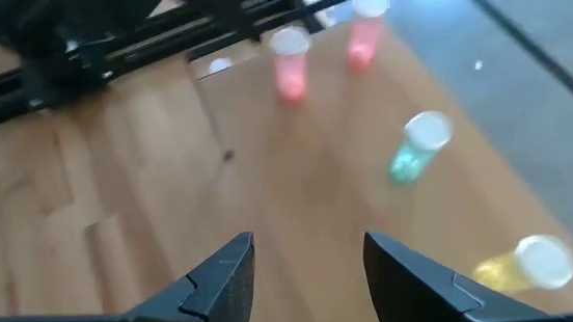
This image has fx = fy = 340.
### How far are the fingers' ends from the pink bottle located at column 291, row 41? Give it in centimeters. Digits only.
19.1

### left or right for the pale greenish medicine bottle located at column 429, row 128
right

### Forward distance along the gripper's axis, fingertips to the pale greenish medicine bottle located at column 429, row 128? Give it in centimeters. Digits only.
11.8

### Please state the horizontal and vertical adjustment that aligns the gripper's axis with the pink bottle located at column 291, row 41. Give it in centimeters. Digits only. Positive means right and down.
-0.5, -6.9

